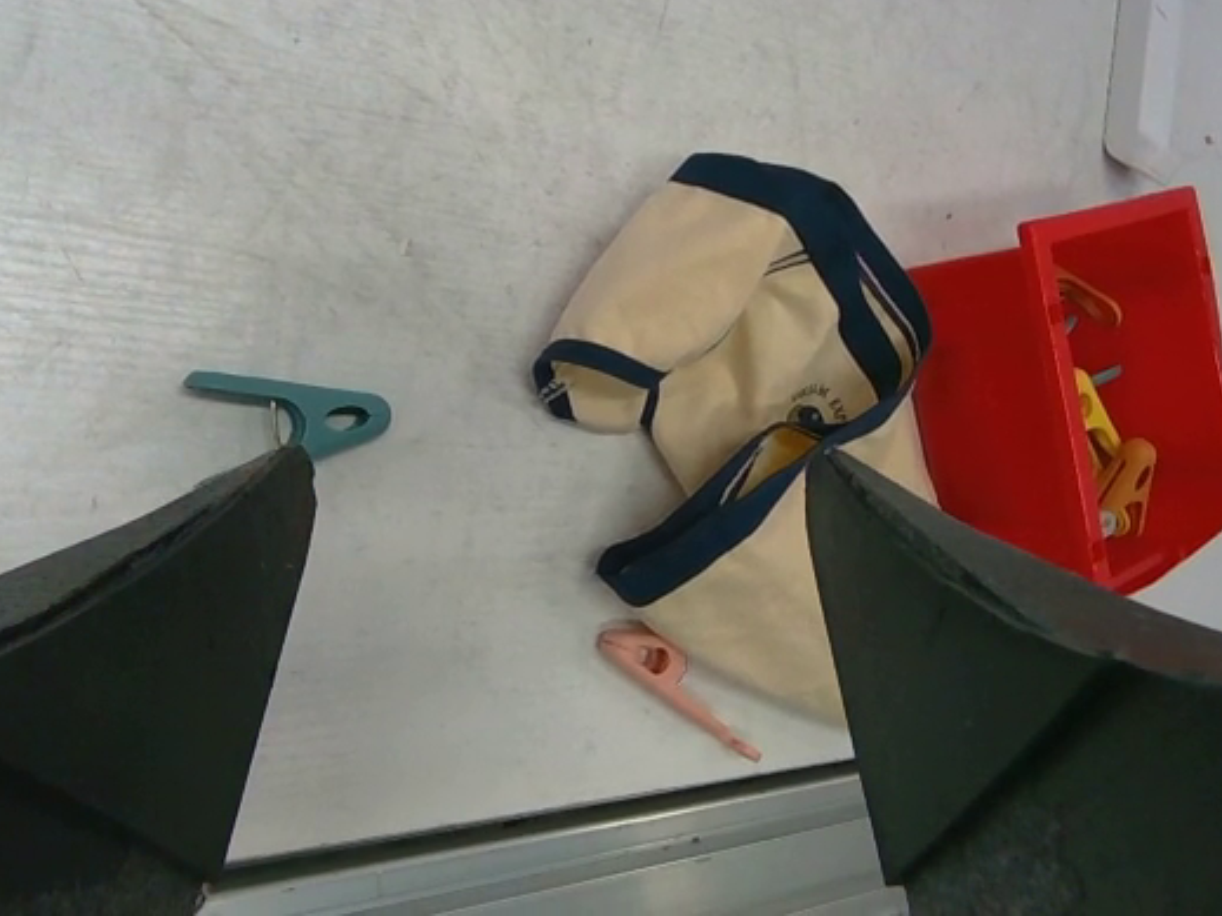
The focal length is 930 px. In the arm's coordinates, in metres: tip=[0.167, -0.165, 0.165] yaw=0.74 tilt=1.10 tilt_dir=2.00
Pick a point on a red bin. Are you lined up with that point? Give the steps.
Red bin: pixel (1070, 399)
Where the gripper would land if it went straight down: (323, 471)
Offset right in the picture ≈ 0.246 m
Offset up in the picture ≈ 0.027 m
Picture right, in the arm's axes = (cos(yaw), sin(yaw)) = (cos(0.74), sin(0.74)) = (0.738, 0.674)
Picture up, in the arm's axes = (-sin(yaw), cos(yaw)) = (-0.674, 0.738)
Move = offset right × picture right + offset up × picture up = 0.246 × (0.738, 0.674) + 0.027 × (-0.674, 0.738) = (0.163, 0.186) m
New position = tip + move = (0.167, -0.165) + (0.163, 0.186) = (0.330, 0.021) m
Length of the move = √(0.163² + 0.186²) = 0.247 m
Lined up (within 0.02 m)? 0.247 ≥ 0.02, so no
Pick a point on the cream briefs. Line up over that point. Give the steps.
Cream briefs: pixel (752, 422)
Where the gripper would land if it went straight down: (323, 471)
Offset right in the picture ≈ 0.141 m
Offset up in the picture ≈ 0.018 m
Picture right, in the arm's axes = (cos(yaw), sin(yaw)) = (cos(0.74), sin(0.74)) = (0.738, 0.674)
Picture up, in the arm's axes = (-sin(yaw), cos(yaw)) = (-0.674, 0.738)
Move = offset right × picture right + offset up × picture up = 0.141 × (0.738, 0.674) + 0.018 × (-0.674, 0.738) = (0.092, 0.108) m
New position = tip + move = (0.167, -0.165) + (0.092, 0.108) = (0.259, -0.057) m
Length of the move = √(0.092² + 0.108²) = 0.142 m
Already lined up (within 0.02 m)? 0.142 ≥ 0.02, so no
